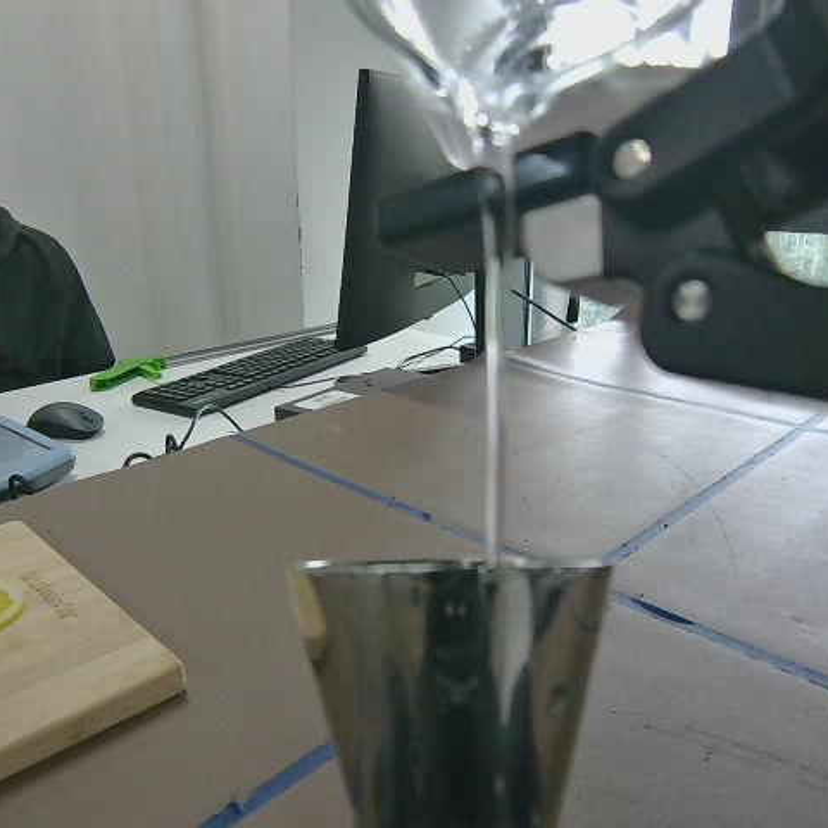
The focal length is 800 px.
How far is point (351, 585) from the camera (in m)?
0.12
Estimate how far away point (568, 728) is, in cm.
12.0
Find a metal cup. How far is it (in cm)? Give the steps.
Location: (452, 664)
Endpoints: (321, 694), (583, 694)
Size in pixels = 583 - 321 = 262 px
True size ≈ 4.0 cm
Depth = focal length * true size / size in pixels = 800 * 4.0 / 262 = 12.2 cm
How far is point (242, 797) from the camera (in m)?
0.35
